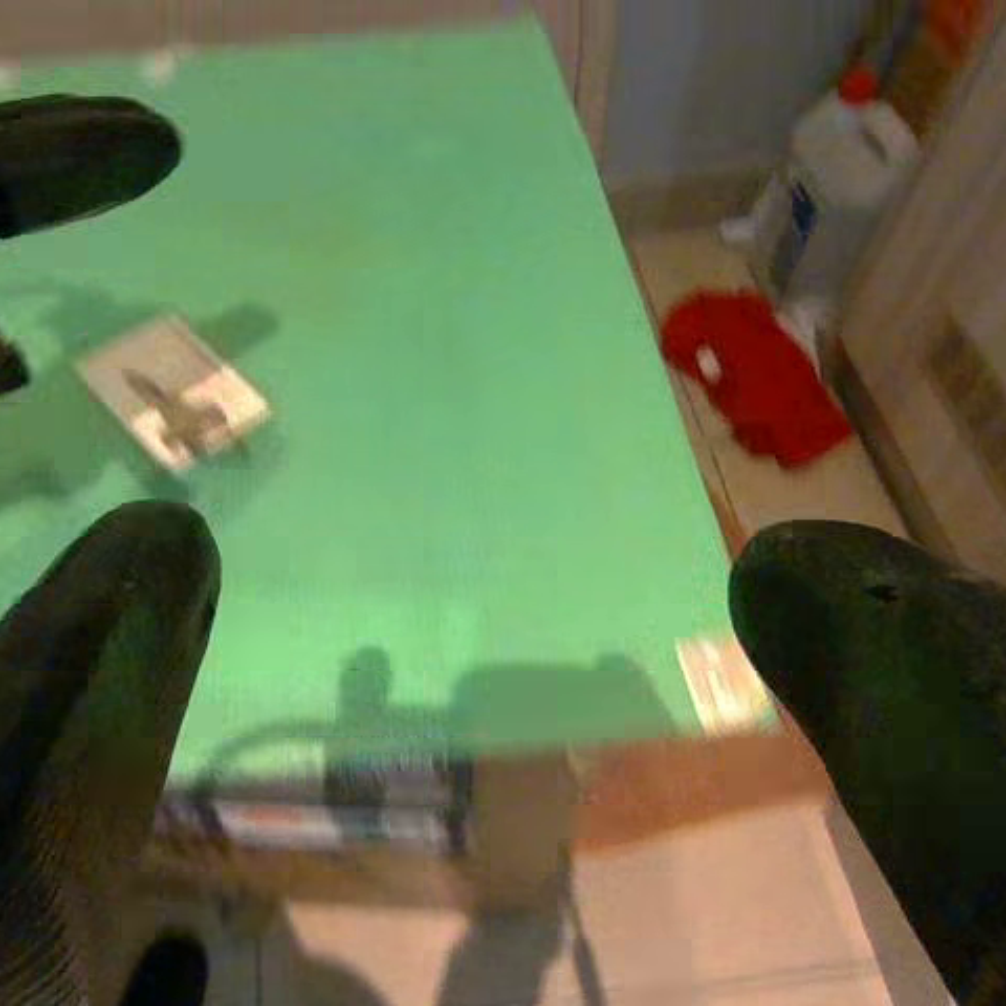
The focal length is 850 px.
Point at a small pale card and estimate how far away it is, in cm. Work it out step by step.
Pixel: (179, 390)
Edge pixels: (130, 433), (213, 350)
Apparent size = √((213 - 130)² + (433 - 350)²) = 117 px
Physical size ≈ 5.2 cm
Distance = focal length × physical size / apparent size = 850 × 5.2 / 117 = 37.8 cm
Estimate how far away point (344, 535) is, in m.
0.312
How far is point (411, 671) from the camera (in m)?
0.282
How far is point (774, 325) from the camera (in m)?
1.013
